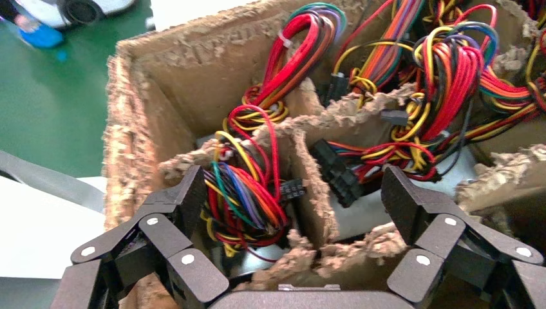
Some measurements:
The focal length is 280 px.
Question: Measure how far the cardboard divider seen at (308, 187) and the torn cardboard box seen at (161, 97) are from each other. Give it in millimetres. Return JSON.
Answer: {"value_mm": 137}

Question: Please report the distance between the lens and point (341, 187). Give it in millimetres. Return JSON.
Answer: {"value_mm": 194}

Question: Determine whether the cardboard divider seen at (308, 187) or the torn cardboard box seen at (161, 97) is closer to the camera. Return JSON.
Answer: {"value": "cardboard divider"}

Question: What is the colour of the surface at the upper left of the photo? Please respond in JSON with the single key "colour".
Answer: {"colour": "green"}

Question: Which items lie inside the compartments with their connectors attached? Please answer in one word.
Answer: Cables

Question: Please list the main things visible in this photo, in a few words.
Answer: Cardboard box, bundled cables, connectors, gripper fingers, green surface

